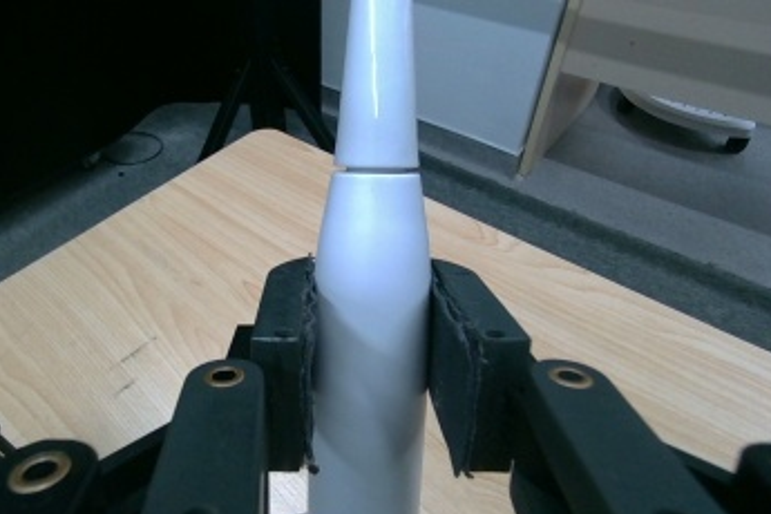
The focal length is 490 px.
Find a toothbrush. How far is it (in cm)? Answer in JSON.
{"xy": [372, 313], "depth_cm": 8.7}
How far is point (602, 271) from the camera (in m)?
1.175
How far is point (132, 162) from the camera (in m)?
1.513
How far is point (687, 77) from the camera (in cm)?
102.9
